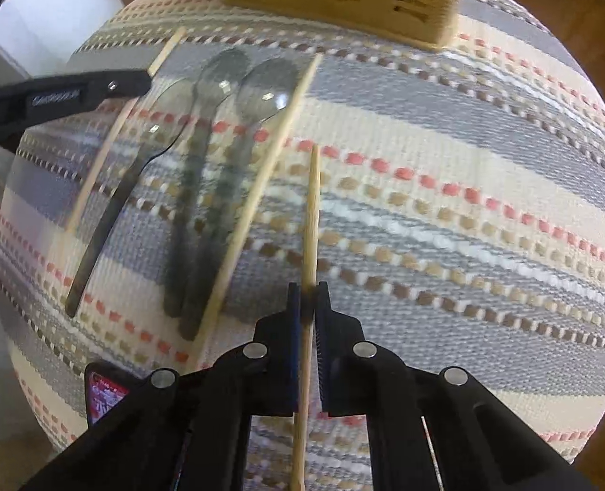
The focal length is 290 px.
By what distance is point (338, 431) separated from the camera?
0.125 meters

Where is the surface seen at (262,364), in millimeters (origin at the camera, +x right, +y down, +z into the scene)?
(-11, 34, 78)

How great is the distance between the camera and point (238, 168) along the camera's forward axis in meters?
0.151

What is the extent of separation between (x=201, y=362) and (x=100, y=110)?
8.17 inches

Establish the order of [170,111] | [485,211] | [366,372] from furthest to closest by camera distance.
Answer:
[170,111] → [485,211] → [366,372]

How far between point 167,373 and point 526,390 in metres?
0.173

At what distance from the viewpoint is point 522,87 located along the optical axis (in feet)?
0.443

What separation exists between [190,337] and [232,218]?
67 mm

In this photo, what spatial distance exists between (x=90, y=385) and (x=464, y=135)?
27.1 cm

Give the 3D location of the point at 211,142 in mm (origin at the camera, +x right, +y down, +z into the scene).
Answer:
(-53, -59, 157)

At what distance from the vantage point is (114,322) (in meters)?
0.148

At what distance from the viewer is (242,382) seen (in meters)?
0.071

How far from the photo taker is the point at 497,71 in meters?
0.139

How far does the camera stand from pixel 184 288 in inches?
5.73

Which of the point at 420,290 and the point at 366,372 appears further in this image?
the point at 420,290

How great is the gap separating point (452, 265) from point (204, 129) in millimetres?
156

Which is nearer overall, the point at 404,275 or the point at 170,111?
the point at 404,275

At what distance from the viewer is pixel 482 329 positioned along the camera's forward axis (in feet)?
0.404

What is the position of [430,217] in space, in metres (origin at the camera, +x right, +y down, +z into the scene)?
(0.063, -0.013, 0.135)

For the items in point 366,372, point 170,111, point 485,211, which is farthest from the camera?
point 170,111

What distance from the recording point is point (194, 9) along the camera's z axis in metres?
0.184

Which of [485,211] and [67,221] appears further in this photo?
[67,221]

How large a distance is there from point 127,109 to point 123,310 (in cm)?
14.4
